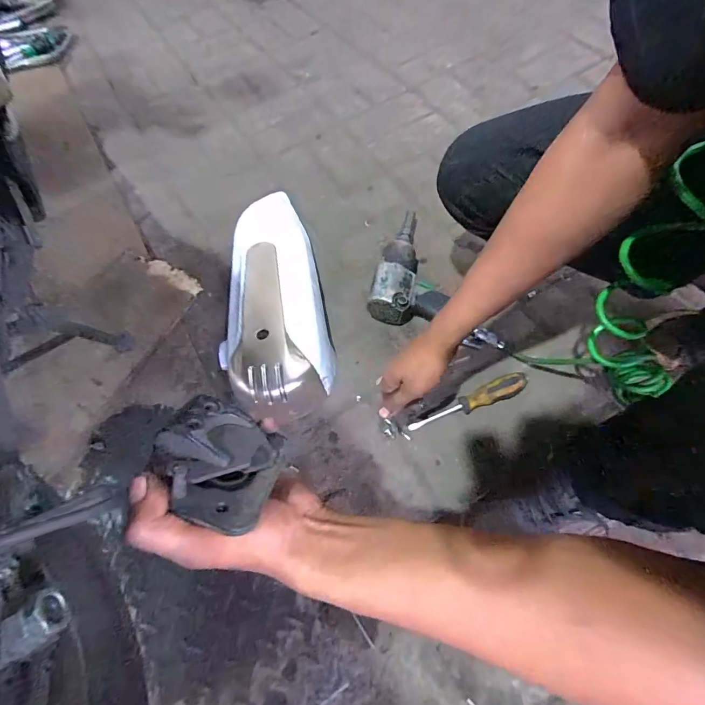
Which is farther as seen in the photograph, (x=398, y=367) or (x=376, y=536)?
(x=398, y=367)

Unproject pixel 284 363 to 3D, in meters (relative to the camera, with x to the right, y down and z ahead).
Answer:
(-0.107, 0.017, 0.603)

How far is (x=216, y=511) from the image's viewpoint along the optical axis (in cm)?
22.4

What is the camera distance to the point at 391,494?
554 mm

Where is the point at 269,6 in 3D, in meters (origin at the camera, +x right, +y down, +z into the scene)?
(-0.268, -1.112, 1.230)

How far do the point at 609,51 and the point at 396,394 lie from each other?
104.4 cm

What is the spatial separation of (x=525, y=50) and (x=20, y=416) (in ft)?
4.38

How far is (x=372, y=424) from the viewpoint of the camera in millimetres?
614

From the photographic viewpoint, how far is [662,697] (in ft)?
0.62

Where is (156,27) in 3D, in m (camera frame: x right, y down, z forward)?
(-0.585, -0.971, 1.142)

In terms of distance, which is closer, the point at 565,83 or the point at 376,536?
the point at 376,536

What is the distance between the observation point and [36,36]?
3.875ft

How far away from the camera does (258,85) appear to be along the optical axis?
3.420ft

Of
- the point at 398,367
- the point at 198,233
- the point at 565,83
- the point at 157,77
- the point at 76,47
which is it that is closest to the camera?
the point at 398,367

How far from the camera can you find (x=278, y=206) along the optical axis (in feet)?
2.63

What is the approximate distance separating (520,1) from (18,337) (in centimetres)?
141.7

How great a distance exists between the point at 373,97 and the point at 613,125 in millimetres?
827

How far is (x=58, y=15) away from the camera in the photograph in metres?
1.26

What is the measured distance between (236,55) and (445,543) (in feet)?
4.35

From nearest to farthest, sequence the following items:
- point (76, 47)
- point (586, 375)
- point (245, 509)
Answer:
1. point (245, 509)
2. point (586, 375)
3. point (76, 47)

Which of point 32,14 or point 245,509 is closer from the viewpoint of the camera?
point 245,509

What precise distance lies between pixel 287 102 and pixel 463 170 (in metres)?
0.71

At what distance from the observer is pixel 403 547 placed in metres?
0.25
